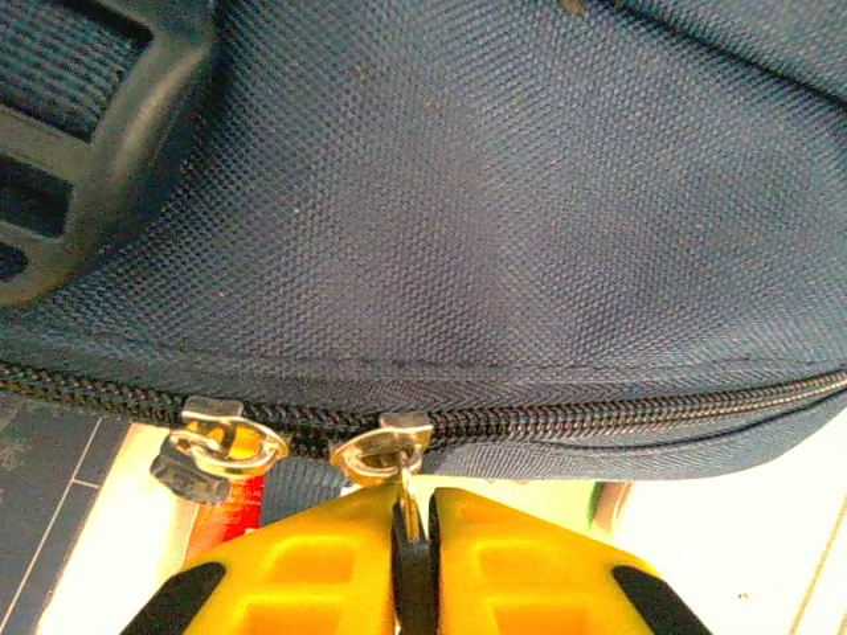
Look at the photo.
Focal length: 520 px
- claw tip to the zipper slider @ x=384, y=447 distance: 0.8 in
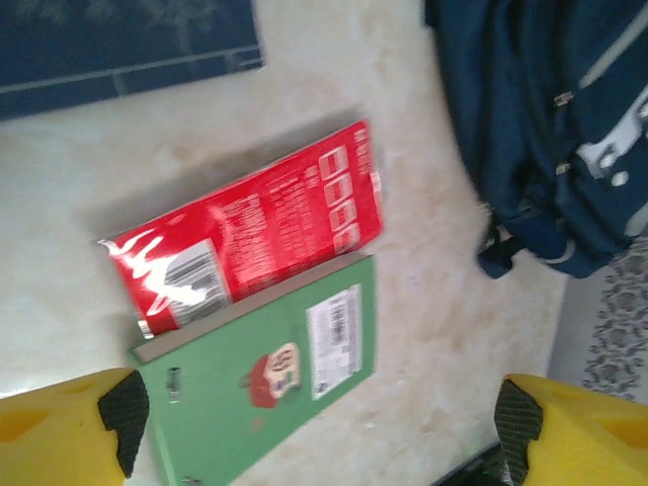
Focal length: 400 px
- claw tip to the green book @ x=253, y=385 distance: 4.6 in
